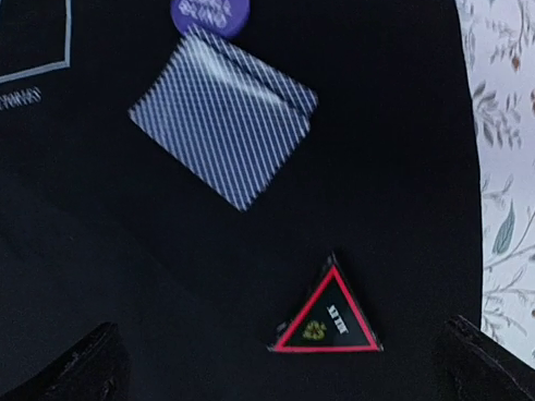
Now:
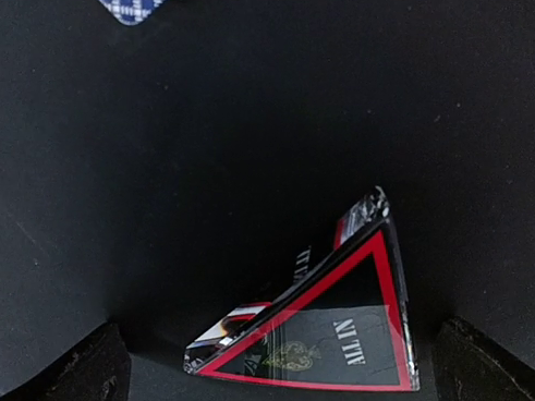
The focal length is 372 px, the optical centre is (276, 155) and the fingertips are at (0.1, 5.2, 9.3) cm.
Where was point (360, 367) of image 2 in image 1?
[347, 335]
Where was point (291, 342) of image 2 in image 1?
[312, 322]
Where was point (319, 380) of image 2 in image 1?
[330, 344]
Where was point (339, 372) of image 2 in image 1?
[337, 338]
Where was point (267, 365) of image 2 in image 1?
[302, 337]
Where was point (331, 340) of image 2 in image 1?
[327, 318]
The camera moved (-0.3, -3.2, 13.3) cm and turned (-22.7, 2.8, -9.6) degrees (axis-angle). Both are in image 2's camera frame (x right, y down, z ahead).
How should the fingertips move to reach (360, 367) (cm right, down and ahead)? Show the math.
Match in image 1: (347, 335)
Lens distortion: noticeable, but triangulation still works here
With the camera's turn undone = (347, 335) rotated by (22.7, -2.8, 9.6) degrees = (306, 182)
Disparity in y = 182 − 367 = -185 px
Pixels from centre = 182 − 155 = 27 px
Depth = (focal length × move down − pixels from centre × move ahead) ÷ disparity = (372 × (-3.2) − 27 × 13.3) ÷ (-185) = (-1190.4 − 359.1) ÷ (-185) = -1549.5 ÷ (-185) = 8.4 cm
Right of the camera ≈ 2.2 cm
Down from the camera ≈ 5.5 cm
Offset = (right, down, depth) − fingertips = (2.2, 5.5, 8.4) − (0.1, 5.2, 9.3) = (2.1, 0.3, -0.9) cm
Would the fingertips close on that exact spot? maybe
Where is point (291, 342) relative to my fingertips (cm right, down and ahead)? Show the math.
Match in image 1: (312, 322)
Lens distortion: noticeable, but triangulation still works here
With the camera's turn undone = (312, 322) rotated by (22.7, -2.8, 9.6) degrees = (277, 167)
Disparity in y = 167 − 342 = -175 px
Pixels from centre = 167 − 155 = 12 px
Depth = (focal length × move down − pixels from centre × move ahead) ÷ disparity = (372 × (-3.2) − 12 × 13.3) ÷ (-175) = (-1190.4 − 159.6) ÷ (-175) = -1350 ÷ (-175) = 7.7 cm
Right of the camera ≈ 0.3 cm
Down from the camera ≈ 4.2 cm
Offset = (right, down, depth) − fingertips = (0.3, 4.2, 7.7) − (0.1, 5.2, 9.3) = (0.2, -1.0, -1.6) cm
Would the fingertips close on that exact spot? maybe
